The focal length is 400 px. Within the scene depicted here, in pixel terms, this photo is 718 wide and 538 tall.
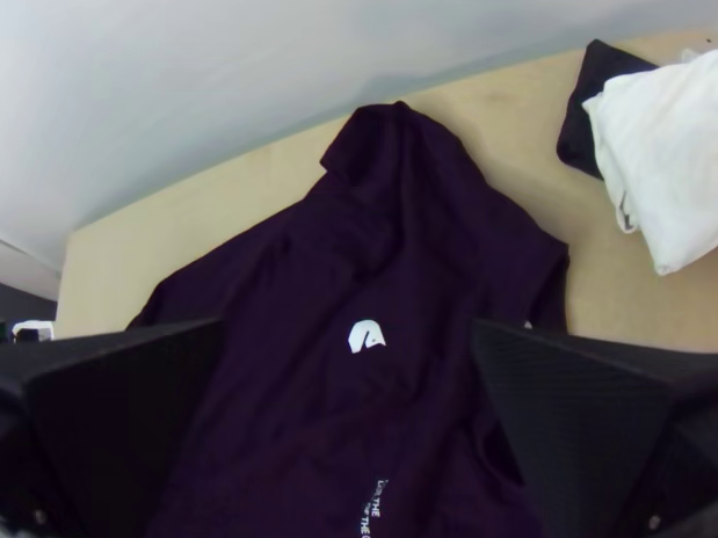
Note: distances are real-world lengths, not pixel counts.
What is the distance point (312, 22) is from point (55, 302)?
1757mm

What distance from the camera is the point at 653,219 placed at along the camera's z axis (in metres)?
0.21

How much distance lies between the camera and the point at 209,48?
1.278 ft

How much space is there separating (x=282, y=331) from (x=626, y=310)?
324 mm

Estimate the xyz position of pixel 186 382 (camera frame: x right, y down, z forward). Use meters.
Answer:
(-0.038, 0.026, 0.081)

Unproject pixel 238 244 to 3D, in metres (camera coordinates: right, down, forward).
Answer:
(-0.144, -0.028, 0.462)

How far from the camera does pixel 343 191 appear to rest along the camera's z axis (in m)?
0.40

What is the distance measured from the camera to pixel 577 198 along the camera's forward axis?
1.016 ft

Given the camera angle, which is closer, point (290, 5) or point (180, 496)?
point (290, 5)

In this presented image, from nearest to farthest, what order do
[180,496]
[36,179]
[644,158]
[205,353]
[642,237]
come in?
1. [205,353]
2. [644,158]
3. [642,237]
4. [180,496]
5. [36,179]

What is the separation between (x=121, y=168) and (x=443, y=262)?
0.56 metres

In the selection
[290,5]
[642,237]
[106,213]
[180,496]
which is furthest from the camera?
[106,213]

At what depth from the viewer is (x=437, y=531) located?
0.28 metres

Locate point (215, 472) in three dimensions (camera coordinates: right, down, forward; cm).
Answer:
(-16.1, 23.7, 39.3)

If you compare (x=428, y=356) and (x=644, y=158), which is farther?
(x=428, y=356)

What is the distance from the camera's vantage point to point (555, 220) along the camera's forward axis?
31.5cm

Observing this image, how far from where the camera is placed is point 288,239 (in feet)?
1.39

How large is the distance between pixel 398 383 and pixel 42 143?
651mm

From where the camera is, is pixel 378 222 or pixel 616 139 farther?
pixel 378 222

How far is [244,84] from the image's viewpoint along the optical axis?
0.45 meters

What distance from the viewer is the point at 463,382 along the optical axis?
298 millimetres

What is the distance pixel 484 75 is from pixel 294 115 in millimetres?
263

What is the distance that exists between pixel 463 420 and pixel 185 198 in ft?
1.59
